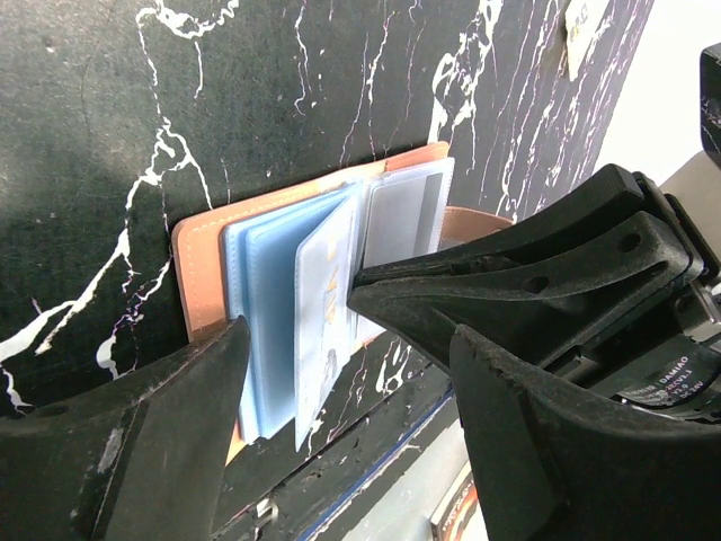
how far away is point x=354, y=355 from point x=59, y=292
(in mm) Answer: Approximately 162 mm
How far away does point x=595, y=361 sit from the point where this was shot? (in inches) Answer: Approximately 6.5 in
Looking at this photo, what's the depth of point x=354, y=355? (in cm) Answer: Approximately 24.6 cm
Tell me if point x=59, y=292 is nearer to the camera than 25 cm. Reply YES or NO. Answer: YES
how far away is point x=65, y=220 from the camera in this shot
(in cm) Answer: Approximately 10.2 cm
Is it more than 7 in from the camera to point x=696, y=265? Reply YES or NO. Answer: NO
